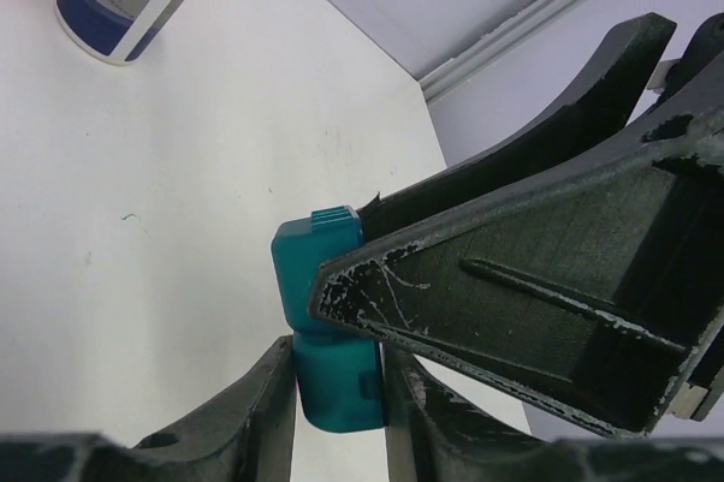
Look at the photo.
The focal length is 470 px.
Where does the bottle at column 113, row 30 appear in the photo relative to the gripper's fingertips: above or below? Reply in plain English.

The bottle at column 113, row 30 appears above the gripper's fingertips in the photo.

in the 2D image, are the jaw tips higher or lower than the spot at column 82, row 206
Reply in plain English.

In the 2D image, the jaw tips appear lower than the spot at column 82, row 206.

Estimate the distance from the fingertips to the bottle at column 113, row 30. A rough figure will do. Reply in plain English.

The gap between the jaw tips and the bottle at column 113, row 30 is about 0.24 meters.

